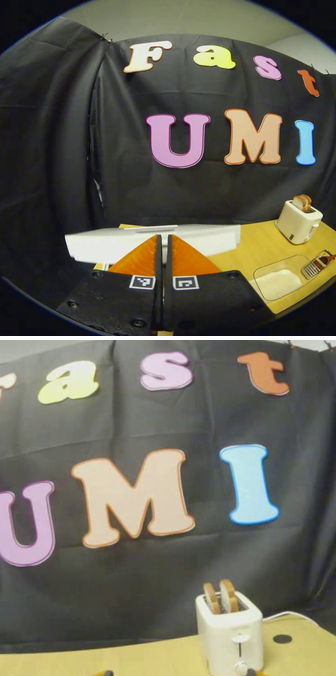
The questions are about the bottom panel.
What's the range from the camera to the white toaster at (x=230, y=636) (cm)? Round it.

Estimated at 47 centimeters.

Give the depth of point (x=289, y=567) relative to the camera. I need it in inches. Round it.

Roughly 33 inches.

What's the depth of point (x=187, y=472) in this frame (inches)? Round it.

It's 35 inches away.

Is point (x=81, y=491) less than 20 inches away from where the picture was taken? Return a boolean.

False

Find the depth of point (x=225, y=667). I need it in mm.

Looks like 464 millimeters.

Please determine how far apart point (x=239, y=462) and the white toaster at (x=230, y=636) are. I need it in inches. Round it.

About 26 inches apart.

